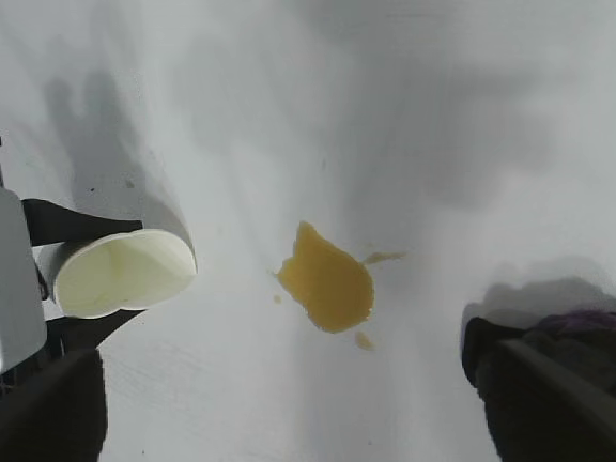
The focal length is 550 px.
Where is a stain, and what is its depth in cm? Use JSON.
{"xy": [327, 285], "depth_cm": 29.0}
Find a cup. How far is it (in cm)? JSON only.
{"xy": [123, 273], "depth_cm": 28.9}
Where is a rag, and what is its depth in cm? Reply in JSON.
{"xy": [588, 320], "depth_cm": 21.0}
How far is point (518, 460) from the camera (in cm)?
10.9
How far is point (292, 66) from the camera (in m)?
0.28
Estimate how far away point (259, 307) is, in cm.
31.7
